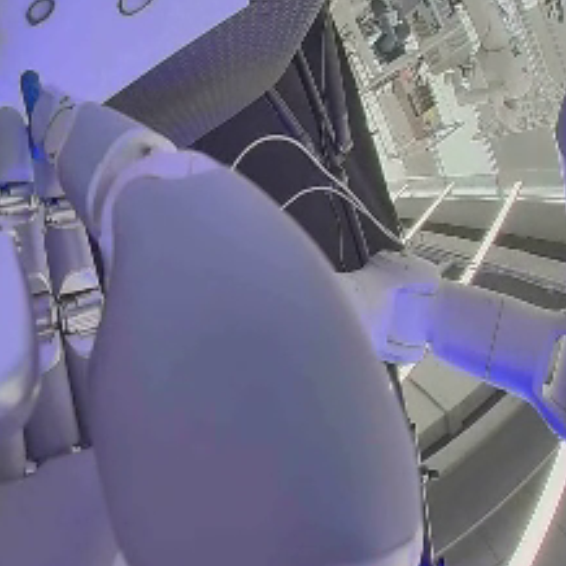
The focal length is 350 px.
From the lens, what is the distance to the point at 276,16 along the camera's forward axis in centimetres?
29.8

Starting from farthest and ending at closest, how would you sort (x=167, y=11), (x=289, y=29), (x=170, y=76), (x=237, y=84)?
(x=237, y=84), (x=289, y=29), (x=170, y=76), (x=167, y=11)

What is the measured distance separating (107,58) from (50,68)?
0.135ft

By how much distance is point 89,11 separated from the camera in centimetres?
11.8

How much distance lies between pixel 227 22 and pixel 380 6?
3423 millimetres

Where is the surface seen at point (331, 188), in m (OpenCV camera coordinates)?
(0.098, -0.145, 0.701)

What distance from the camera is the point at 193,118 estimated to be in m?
0.451

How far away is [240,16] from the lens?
0.817 feet

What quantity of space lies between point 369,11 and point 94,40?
3.532 meters

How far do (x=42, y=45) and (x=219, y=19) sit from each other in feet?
0.485

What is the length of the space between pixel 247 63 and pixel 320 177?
362mm

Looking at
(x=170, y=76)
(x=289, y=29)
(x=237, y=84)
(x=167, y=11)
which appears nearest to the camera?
(x=167, y=11)

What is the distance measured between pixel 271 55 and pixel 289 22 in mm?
77

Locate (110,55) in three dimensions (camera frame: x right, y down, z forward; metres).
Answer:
(-0.092, -0.105, 0.166)

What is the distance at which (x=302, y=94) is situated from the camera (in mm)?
725

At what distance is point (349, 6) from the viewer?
2.965 meters

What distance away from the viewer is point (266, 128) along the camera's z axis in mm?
688

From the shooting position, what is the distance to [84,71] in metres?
0.159

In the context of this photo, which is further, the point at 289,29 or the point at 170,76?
the point at 289,29

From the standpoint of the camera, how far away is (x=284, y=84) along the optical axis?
70.1 cm

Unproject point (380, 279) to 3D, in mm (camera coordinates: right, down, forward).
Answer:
(134, -3, 493)

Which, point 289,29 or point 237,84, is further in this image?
point 237,84

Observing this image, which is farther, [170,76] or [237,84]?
[237,84]
